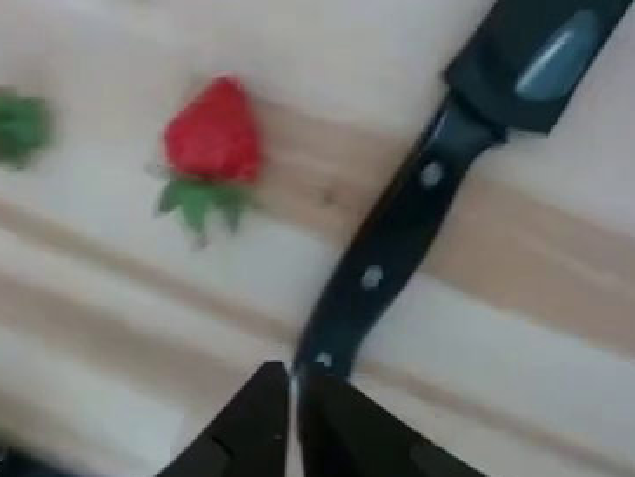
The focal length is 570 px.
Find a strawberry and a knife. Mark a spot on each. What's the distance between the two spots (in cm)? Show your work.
Strawberry: at (211, 136), depth ~ 17.1 cm
Knife: at (515, 70), depth ~ 15.4 cm
Gap across the image ~ 8.6 cm
Depth gap = 17.1 - 15.4 = 1.7 cm
Total distance = sqrt(gap across the image**2 + depth gap**2) = sqrt(8.6**2 + 1.7**2) = 8.8 cm
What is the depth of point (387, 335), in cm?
20.4
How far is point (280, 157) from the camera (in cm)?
19.1
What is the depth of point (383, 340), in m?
0.205
